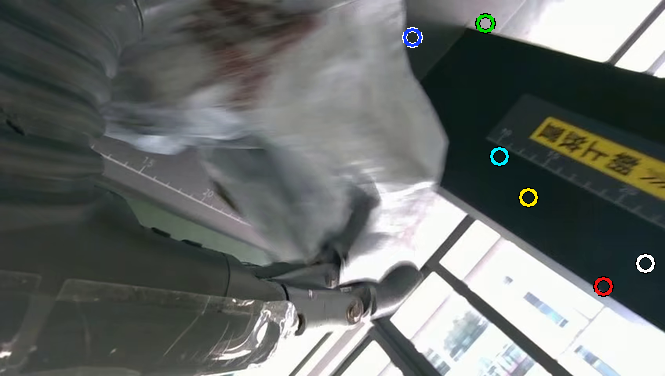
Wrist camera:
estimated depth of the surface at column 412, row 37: 0.279m.
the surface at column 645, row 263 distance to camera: 0.190m.
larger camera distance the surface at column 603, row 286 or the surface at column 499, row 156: The surface at column 499, row 156.
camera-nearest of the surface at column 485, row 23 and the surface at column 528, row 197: The surface at column 528, row 197.
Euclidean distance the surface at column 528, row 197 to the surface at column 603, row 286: 0.067m.
